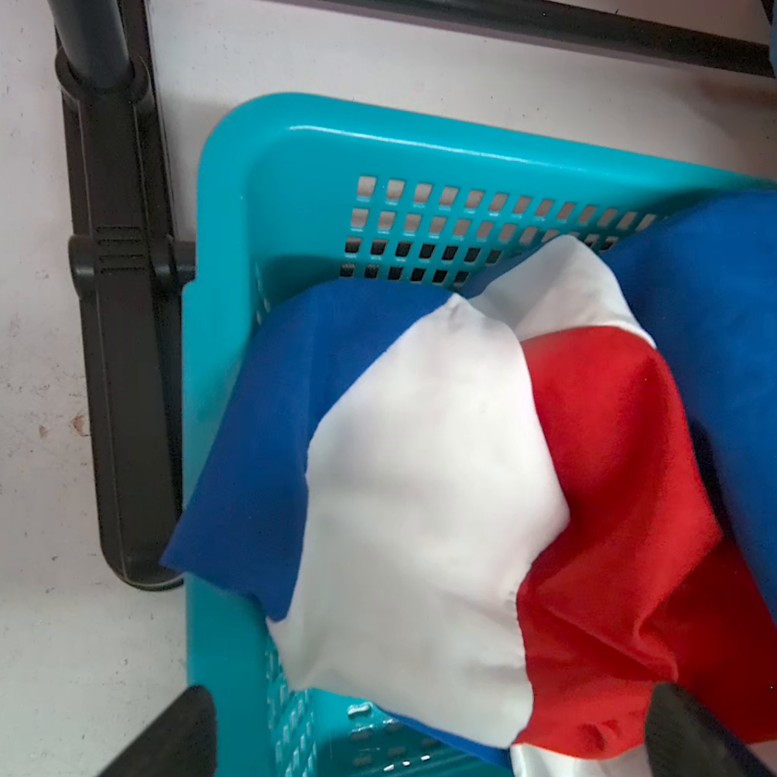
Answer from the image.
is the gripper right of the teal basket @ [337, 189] Yes.
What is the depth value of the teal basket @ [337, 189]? Approximately 18.2cm.
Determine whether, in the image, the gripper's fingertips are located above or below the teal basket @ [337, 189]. Below.
